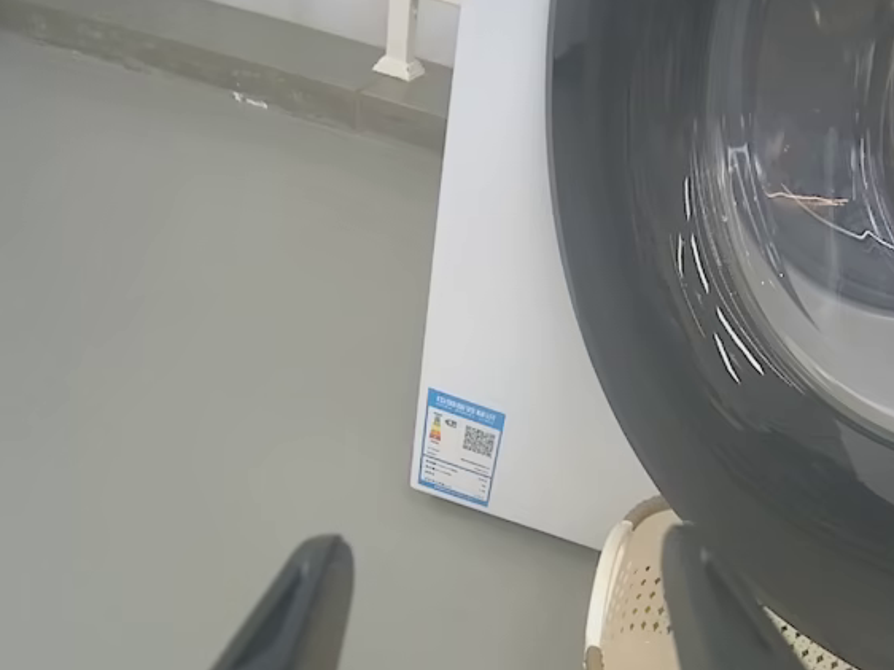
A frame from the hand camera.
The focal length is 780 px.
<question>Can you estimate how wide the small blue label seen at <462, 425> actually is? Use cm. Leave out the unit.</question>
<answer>6.2</answer>
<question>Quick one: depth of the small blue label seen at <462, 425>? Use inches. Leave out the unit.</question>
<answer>23.4</answer>
